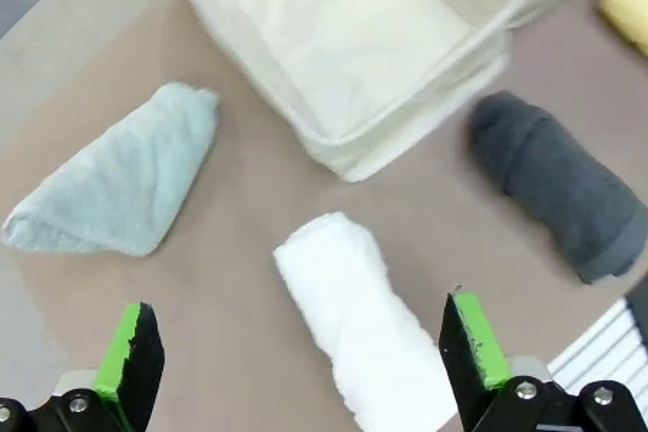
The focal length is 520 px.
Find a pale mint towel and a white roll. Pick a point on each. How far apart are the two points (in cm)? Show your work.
Pale mint towel: pixel (113, 200), depth ≈ 45.0 cm
White roll: pixel (389, 366), depth ≈ 42.0 cm
Difference across the image ≈ 28.2 cm
Depth difference = 45.0 - 42.0 = 3.0 cm
Distance = sqrt(difference across the image^2 + depth difference^2) = sqrt(28.2^2 + 3.0^2) = 28.4 cm
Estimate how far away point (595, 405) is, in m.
0.083
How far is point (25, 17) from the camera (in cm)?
174.1
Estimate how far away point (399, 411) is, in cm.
41.3
